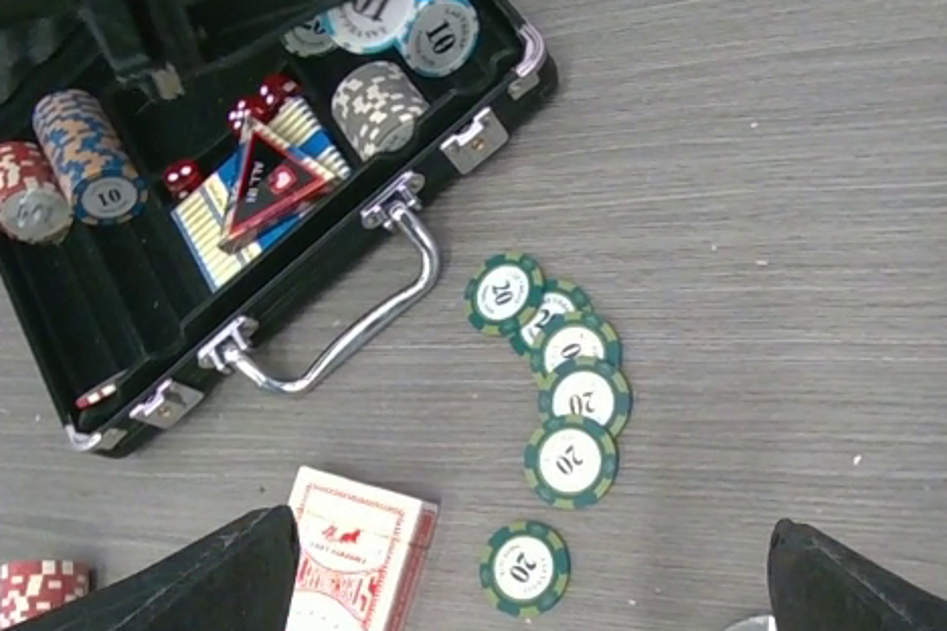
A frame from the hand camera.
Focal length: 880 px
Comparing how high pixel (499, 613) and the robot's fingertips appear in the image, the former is lower.
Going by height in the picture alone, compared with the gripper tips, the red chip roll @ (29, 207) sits higher.
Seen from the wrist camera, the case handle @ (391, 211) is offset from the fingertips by 6.7 cm left.
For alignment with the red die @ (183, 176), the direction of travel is left.
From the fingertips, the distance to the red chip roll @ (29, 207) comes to 44.9 cm.
